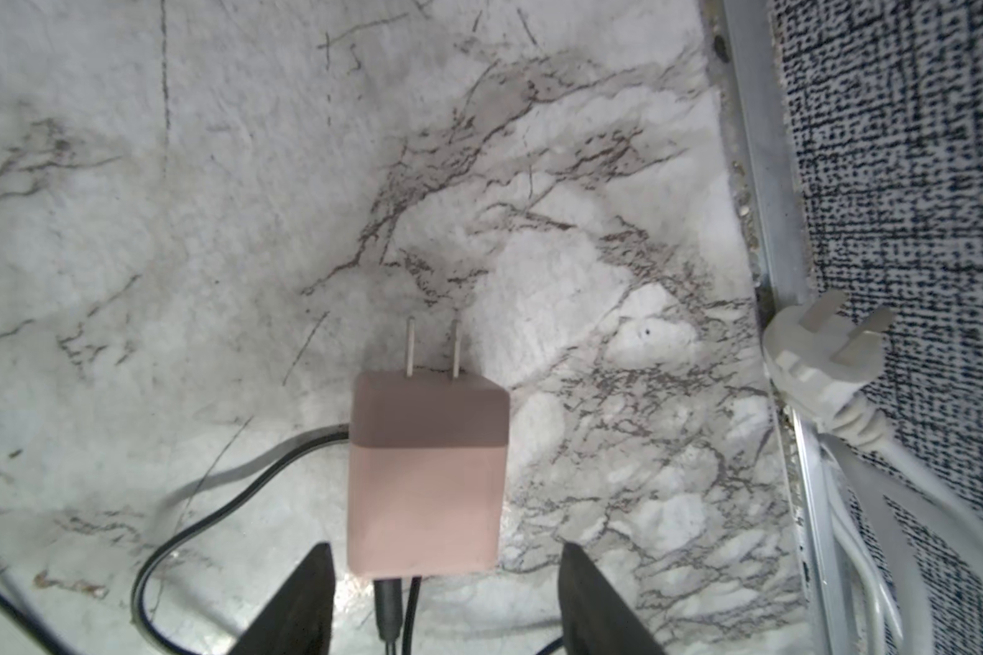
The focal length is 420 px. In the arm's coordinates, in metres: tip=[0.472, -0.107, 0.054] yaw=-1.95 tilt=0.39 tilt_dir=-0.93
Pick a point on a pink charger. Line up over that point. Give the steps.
Pink charger: at (426, 477)
Going straight down, the gripper lands at: (443, 541)
Gap right in the image: about -0.004 m
Gap up in the image: about 0.017 m
Image right, in the arm's axes = (cos(yaw), sin(yaw)) = (cos(-1.95), sin(-1.95)) = (-0.370, -0.929)
Image up, in the arm's axes = (-sin(yaw), cos(yaw)) = (0.929, -0.370)
Move = gap right * image right + gap up * image up = -0.004 * (-0.370, -0.929) + 0.017 * (0.929, -0.370) = (0.017, -0.003) m
Target = tip + move = (0.472, -0.107) + (0.017, -0.003) = (0.489, -0.110) m
Distance to move = sqrt(0.017^2 + (-0.003)^2) = 0.017 m
Lined up to begin with (within 0.02 m)? 0.017 < 0.02, so yes
